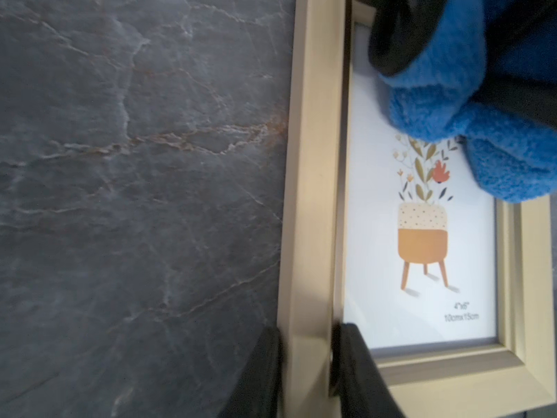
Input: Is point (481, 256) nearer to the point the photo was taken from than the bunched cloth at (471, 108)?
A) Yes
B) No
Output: B
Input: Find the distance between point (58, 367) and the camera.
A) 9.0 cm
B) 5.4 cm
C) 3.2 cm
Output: A
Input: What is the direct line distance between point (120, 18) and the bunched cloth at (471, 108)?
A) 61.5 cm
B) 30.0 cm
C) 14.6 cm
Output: C
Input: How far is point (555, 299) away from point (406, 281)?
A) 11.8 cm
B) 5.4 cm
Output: A
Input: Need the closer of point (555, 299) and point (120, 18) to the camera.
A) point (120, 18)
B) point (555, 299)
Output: A
